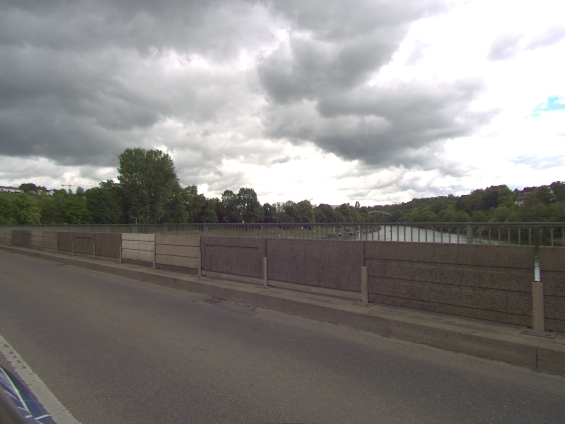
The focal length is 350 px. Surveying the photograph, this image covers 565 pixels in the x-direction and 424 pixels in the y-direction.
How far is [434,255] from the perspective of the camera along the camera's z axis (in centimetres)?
440

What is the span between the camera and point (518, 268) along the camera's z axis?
151 inches

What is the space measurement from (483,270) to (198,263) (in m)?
5.75

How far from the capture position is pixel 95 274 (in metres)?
10.5

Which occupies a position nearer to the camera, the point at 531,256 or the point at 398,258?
the point at 531,256

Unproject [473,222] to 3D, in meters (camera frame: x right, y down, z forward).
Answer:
(3.10, 0.16, 5.61)

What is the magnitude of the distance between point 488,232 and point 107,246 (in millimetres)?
10799

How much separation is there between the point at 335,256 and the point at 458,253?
72.0 inches

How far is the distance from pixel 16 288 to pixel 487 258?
948 cm

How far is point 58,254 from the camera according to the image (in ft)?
48.4

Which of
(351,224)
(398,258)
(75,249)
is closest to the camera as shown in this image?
(398,258)

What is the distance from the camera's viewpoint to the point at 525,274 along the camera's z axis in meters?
3.79

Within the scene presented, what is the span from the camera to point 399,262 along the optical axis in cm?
478

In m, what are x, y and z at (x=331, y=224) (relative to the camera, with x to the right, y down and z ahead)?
(1.05, 0.26, 7.41)

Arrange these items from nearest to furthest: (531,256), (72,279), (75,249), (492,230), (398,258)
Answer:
(531,256), (398,258), (492,230), (72,279), (75,249)

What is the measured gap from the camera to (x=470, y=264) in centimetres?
417

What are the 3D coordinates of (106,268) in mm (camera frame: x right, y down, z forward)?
(-5063, 1585, 10320)

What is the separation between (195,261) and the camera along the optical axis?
8.12 metres

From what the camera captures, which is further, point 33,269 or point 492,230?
point 33,269

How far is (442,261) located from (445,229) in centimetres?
173

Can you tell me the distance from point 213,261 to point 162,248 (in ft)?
7.24

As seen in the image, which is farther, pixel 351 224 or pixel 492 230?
pixel 351 224

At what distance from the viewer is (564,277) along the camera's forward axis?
361cm
